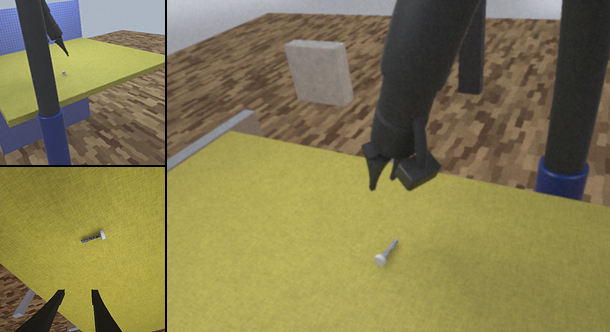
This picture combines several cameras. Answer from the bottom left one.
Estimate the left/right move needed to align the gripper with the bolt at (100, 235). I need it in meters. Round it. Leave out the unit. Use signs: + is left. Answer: -0.04
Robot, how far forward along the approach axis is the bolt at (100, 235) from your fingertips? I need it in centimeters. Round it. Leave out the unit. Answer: 8
